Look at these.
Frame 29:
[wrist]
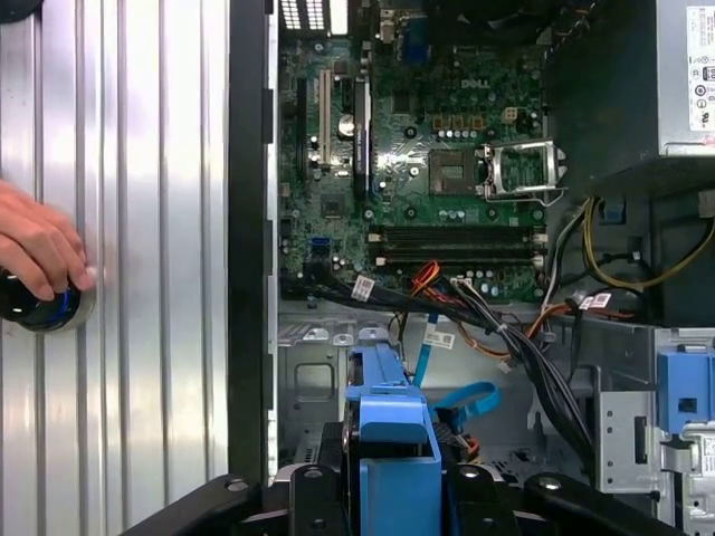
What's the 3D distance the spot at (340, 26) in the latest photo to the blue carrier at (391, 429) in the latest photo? 388 millimetres
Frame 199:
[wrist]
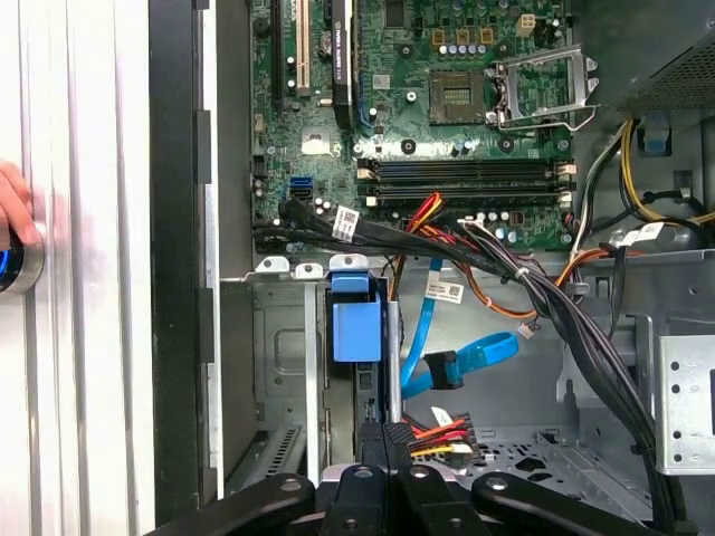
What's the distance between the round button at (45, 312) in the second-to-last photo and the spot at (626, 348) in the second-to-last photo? 459 millimetres
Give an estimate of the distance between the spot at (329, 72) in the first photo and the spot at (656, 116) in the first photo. 259 millimetres
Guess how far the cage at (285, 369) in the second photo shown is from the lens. 353 millimetres
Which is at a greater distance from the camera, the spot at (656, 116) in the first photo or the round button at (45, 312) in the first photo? the round button at (45, 312) in the first photo
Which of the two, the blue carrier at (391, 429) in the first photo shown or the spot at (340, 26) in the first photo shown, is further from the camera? the spot at (340, 26) in the first photo shown
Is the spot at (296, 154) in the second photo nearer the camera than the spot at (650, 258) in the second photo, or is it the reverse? the spot at (650, 258) in the second photo
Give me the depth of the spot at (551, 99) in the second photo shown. 338 millimetres
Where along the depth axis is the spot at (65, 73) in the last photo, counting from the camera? 363 millimetres
